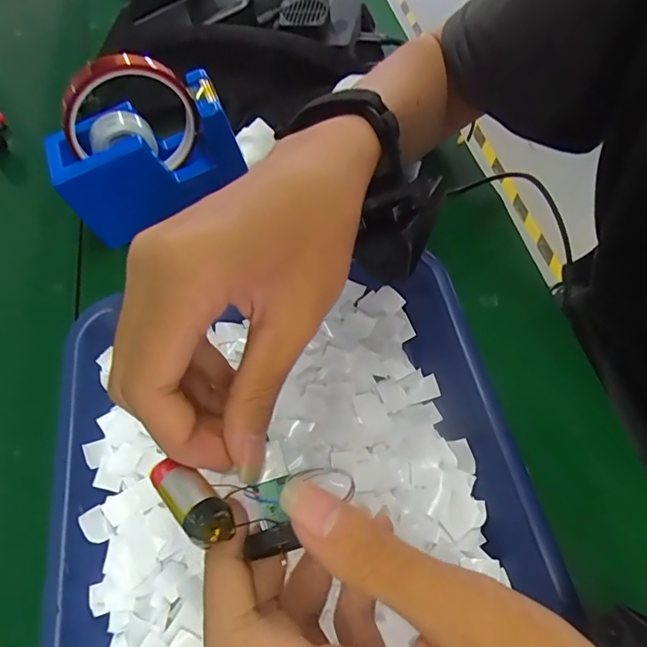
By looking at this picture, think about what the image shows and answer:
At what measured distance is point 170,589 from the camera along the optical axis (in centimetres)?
22.1

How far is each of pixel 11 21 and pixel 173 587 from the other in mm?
926

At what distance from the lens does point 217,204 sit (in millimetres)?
149

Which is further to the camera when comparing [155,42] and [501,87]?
[155,42]

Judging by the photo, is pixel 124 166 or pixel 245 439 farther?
pixel 124 166

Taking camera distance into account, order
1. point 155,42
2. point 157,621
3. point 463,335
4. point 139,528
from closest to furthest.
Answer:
point 157,621, point 139,528, point 463,335, point 155,42

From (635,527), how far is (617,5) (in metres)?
0.302

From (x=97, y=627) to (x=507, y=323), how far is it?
303 mm

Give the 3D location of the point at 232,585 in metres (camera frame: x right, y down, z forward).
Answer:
(-0.028, 0.081, 0.133)

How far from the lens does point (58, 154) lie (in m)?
0.315

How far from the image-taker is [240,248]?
145mm

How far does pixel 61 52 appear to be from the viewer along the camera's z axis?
0.855 metres

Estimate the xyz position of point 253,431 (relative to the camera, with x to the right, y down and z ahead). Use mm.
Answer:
(-25, 40, 161)

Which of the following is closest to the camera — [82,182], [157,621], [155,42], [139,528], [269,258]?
[269,258]

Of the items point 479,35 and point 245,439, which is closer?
point 245,439

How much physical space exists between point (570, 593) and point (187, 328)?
0.702 ft

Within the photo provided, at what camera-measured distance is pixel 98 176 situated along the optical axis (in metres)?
0.314

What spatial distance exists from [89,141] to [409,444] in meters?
0.298

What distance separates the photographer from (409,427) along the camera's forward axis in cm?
27.3

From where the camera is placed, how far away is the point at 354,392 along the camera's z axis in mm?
286

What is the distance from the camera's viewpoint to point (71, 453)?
9.76 inches

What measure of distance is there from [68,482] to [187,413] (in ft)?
0.476

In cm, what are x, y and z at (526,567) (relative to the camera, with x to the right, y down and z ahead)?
(10.2, 12.4, 22.5)
